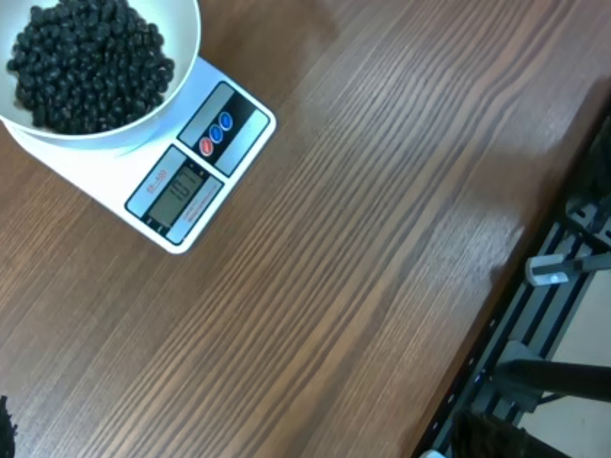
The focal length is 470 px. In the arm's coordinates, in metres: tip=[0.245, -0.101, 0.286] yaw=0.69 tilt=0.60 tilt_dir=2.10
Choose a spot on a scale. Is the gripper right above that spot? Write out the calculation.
Scale: pixel (162, 183)
Where the gripper would land: (202, 354)
Error right in the image ≈ -0.035 m
Error up in the image ≈ 0.137 m
Image right, in the arm's axes = (cos(yaw), sin(yaw)) = (cos(0.69), sin(0.69)) = (0.771, 0.637)
Image up, in the arm's axes = (-sin(yaw), cos(yaw)) = (-0.637, 0.771)
Move = error right × image right + error up × image up = -0.035 × (0.771, 0.637) + 0.137 × (-0.637, 0.771) = (-0.114, 0.083) m
Goal = tip + move = (0.245, -0.101) + (-0.114, 0.083) = (0.131, -0.018) m
Distance to move = √((-0.114)² + 0.083²) = 0.141 m
Lined up (within 0.02 m)? 0.141 ≥ 0.02, so no
